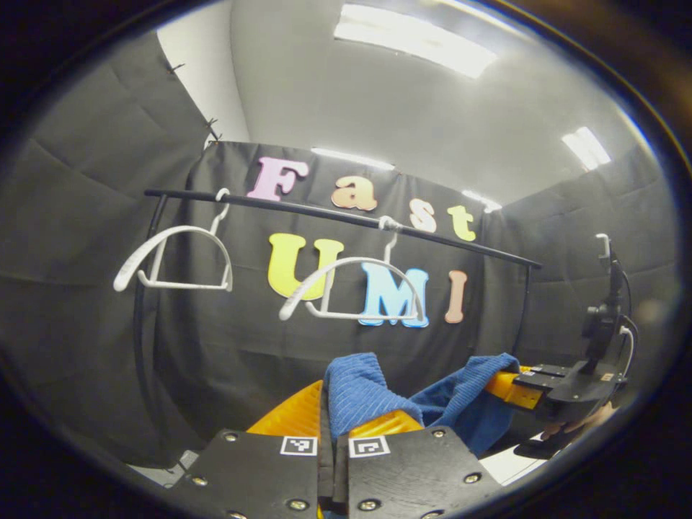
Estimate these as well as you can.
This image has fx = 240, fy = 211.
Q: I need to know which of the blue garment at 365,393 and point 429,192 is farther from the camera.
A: point 429,192
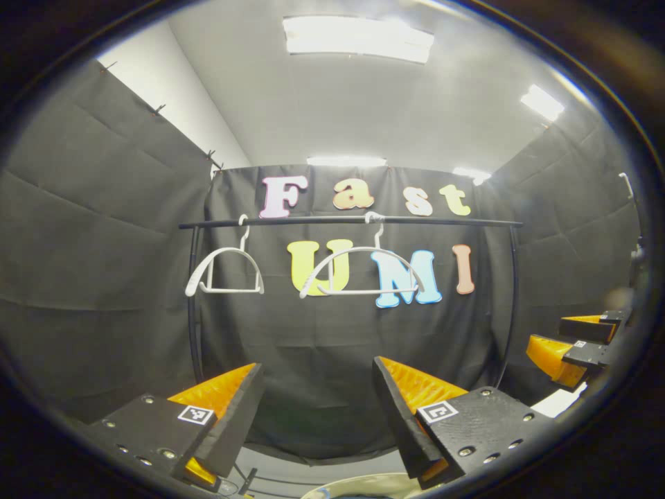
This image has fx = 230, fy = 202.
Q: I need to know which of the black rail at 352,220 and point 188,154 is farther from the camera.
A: point 188,154
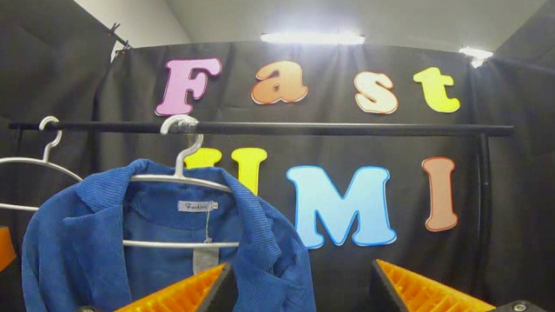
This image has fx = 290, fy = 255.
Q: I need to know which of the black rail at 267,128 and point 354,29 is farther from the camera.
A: point 354,29
